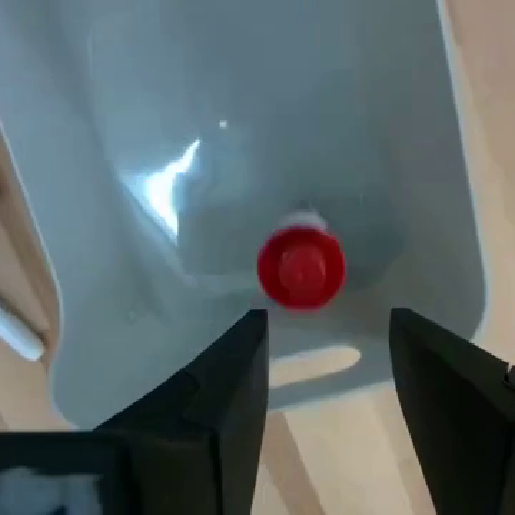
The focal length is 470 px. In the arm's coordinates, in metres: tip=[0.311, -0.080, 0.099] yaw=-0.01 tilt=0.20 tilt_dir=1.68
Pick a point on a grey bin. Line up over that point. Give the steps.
Grey bin: pixel (412, 172)
Spot straight below the gripper: (324, 259)
Gap right in the image: about 0.033 m
Gap up in the image: about 0.039 m
Image right, in the arm's axes = (cos(yaw), sin(yaw)) = (cos(-0.01), sin(-0.01)) = (1.000, -0.010)
Image up, in the arm's axes = (-sin(yaw), cos(yaw)) = (0.010, 1.000)
Move = gap right * image right + gap up * image up = 0.033 * (1.000, -0.010) + 0.039 * (0.010, 1.000) = (0.033, 0.039) m
New position = tip + move = (0.311, -0.080) + (0.033, 0.039) = (0.344, -0.041) m
Distance to move = sqrt(0.033^2 + 0.039^2) = 0.051 m
Lined up to begin with (within 0.02 m)? 0.051 >= 0.02, so no
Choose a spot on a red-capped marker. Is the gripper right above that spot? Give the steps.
Red-capped marker: pixel (301, 268)
Spot straight below the gripper: (324, 259)
Gap right in the image: about -0.009 m
Gap up in the image: about 0.019 m
Image right, in the arm's axes = (cos(yaw), sin(yaw)) = (cos(-0.01), sin(-0.01)) = (1.000, -0.010)
Image up, in the arm's axes = (-sin(yaw), cos(yaw)) = (0.010, 1.000)
Move = gap right * image right + gap up * image up = -0.009 * (1.000, -0.010) + 0.019 * (0.010, 1.000) = (-0.009, 0.019) m
New position = tip + move = (0.311, -0.080) + (-0.009, 0.019) = (0.302, -0.061) m
Distance to move = sqrt((-0.009)^2 + 0.019^2) = 0.021 m
Lined up (within 0.02 m)? 0.021 >= 0.02, so no
